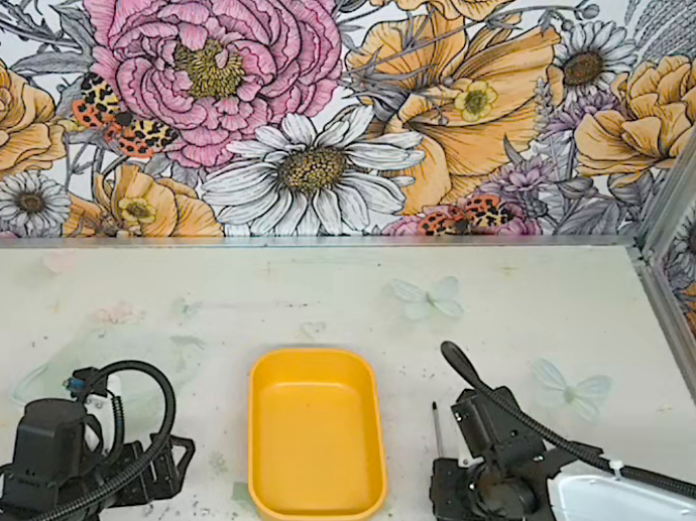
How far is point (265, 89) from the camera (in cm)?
106.6
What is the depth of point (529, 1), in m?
0.97
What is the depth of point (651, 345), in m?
1.14
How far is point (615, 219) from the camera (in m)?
1.26
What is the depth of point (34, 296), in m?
1.17
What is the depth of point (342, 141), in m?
1.13
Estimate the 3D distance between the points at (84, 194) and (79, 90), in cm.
19.1
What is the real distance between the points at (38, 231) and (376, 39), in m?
0.62
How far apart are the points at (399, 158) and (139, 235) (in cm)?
44.3
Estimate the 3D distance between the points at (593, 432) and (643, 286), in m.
0.32
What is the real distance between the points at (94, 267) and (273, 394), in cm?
38.3
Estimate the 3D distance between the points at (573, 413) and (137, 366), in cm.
61.9
